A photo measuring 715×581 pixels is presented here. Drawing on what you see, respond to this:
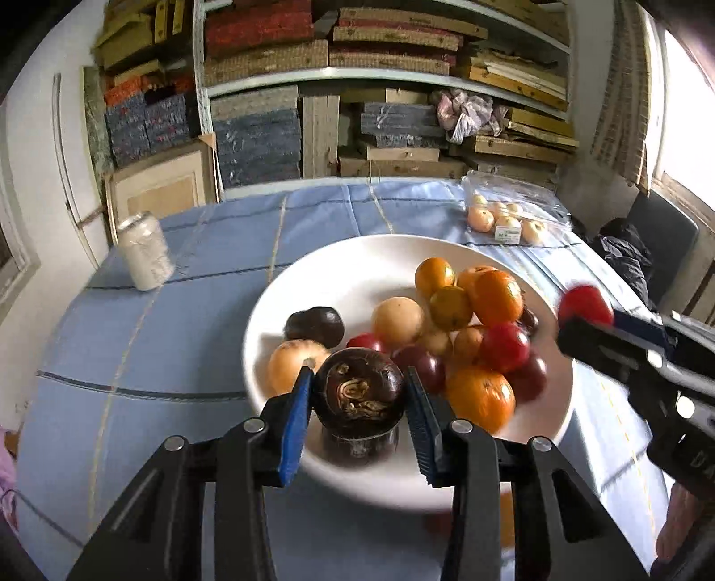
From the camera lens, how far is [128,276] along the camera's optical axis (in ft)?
0.98

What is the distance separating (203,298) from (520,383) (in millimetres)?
308

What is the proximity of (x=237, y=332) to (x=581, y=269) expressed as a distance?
471mm

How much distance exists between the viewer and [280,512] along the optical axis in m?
0.13

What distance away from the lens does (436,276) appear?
234 millimetres

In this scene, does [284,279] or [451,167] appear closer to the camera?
[284,279]

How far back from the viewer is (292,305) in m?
0.23

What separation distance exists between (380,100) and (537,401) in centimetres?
126.7

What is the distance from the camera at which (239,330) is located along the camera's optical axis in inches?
9.37

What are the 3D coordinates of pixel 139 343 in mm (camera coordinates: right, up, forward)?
(-230, -41, 218)

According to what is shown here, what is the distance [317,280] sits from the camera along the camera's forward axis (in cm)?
25.3

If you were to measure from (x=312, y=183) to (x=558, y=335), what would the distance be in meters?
1.26

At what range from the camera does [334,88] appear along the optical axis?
0.97 m

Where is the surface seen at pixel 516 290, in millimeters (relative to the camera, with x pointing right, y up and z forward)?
(119, 10, 184)

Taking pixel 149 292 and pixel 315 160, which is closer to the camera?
pixel 149 292

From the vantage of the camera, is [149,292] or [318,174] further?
[318,174]

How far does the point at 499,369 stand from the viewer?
0.15 m

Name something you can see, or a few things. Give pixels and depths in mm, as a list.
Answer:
- white bowl [387,488]: 120 mm
- dark brown round fruit [359,393]: 101 mm
- pale jar [145,253]: 251 mm
- blue checked desk [178,357]: 211 mm
